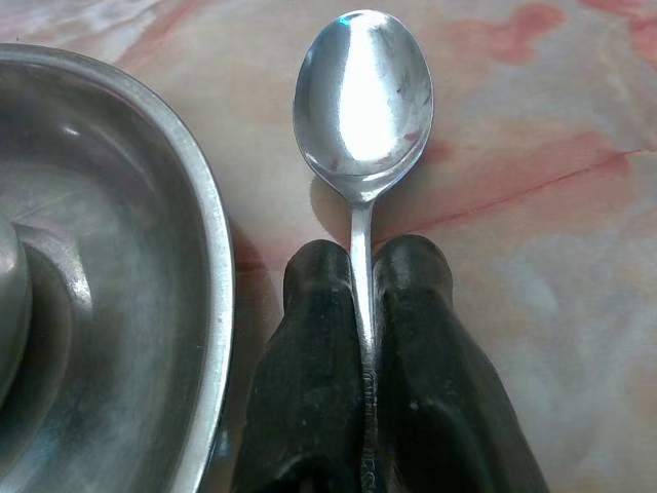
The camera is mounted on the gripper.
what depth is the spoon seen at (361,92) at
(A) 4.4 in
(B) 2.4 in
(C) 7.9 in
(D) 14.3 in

A

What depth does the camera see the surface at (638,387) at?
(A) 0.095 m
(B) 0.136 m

A

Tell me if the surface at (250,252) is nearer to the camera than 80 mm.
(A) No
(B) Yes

A

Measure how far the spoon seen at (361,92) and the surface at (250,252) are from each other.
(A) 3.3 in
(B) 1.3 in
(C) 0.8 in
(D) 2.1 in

D

